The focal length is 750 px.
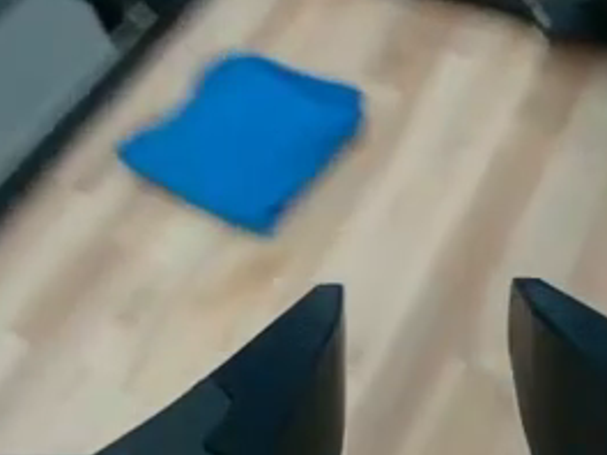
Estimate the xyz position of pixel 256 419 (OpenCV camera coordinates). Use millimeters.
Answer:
(-4, 17, 67)

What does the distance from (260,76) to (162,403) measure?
0.272m

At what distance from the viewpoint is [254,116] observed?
0.590 meters

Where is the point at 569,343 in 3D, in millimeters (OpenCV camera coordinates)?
(29, 13, 81)

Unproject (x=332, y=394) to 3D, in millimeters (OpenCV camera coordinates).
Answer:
(4, 20, 90)

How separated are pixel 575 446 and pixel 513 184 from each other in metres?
0.466

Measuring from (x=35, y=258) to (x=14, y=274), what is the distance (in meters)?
0.018

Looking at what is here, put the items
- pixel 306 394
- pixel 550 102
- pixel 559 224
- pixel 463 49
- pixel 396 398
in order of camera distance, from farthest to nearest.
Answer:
pixel 463 49
pixel 550 102
pixel 559 224
pixel 396 398
pixel 306 394

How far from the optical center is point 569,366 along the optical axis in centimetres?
8.1

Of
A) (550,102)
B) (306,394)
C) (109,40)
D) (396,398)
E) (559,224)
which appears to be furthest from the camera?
(109,40)

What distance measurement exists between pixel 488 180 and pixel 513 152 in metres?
0.031

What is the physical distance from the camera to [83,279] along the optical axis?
552mm

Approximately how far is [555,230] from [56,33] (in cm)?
176.9

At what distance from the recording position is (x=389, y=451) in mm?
446

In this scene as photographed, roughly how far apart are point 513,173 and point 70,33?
169.5 centimetres

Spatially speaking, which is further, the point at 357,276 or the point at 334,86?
the point at 334,86

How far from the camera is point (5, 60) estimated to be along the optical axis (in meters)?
1.956

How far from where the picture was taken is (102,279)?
1.803 feet

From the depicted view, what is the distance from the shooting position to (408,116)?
579 mm

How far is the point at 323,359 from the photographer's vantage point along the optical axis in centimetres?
8.3

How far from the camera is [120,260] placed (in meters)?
0.555

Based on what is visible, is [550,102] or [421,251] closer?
[421,251]
